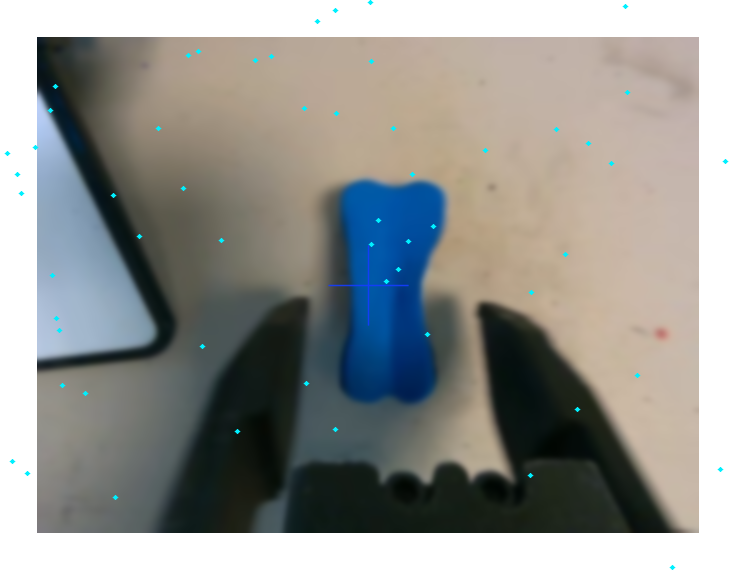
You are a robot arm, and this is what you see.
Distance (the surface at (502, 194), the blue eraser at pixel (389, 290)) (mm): 52
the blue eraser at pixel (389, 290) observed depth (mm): 129
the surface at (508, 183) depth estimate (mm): 139
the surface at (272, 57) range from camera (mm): 140
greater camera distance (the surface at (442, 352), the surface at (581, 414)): surface at (442, 352)
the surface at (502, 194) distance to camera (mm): 139
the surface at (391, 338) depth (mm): 129
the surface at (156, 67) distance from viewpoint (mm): 140
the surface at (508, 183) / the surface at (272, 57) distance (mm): 93
